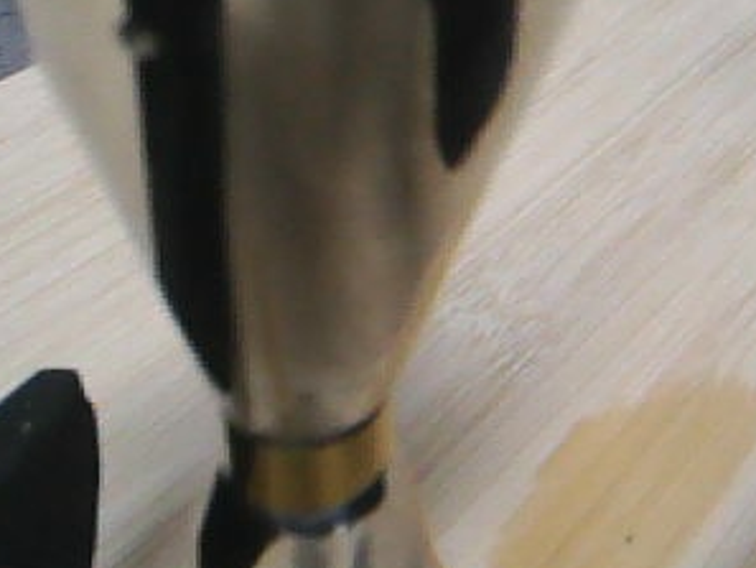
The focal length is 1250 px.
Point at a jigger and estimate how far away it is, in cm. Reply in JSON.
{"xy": [314, 105], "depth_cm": 6.8}
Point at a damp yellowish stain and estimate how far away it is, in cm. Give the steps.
Location: (624, 515)
Edges: (543, 464), (676, 562)
Span in the image = sqrt((676 - 543)^2 + (562 - 464)^2) = 165 px
Actual span ≈ 2.1 cm
Distance from the camera = focal length * actual span / span in the image = 1250 * 2.1 / 165 = 15.9 cm
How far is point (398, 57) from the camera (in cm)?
6.8
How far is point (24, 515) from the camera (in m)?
0.094
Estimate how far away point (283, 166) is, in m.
0.071
